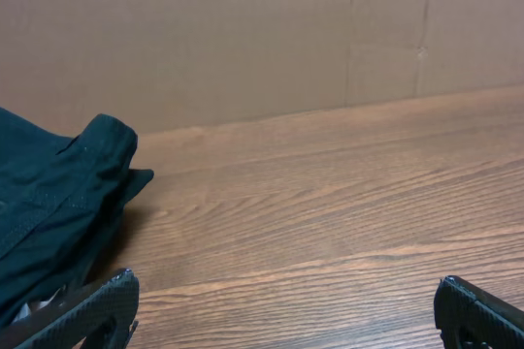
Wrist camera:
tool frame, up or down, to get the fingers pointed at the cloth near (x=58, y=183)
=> down
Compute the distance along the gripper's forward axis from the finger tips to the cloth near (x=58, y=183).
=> 15.8 centimetres
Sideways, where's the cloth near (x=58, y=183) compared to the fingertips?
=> left by 19.1 centimetres
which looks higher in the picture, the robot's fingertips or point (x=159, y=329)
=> the robot's fingertips
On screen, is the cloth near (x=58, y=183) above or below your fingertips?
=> above
